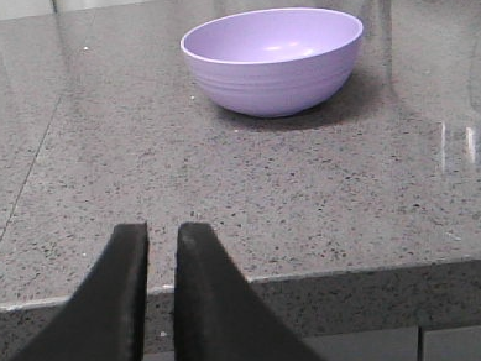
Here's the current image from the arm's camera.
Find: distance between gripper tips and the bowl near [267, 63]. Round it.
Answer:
About 0.29 m.
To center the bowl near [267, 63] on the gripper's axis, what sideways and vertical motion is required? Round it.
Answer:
0.07 m to the right, then 0.04 m down.
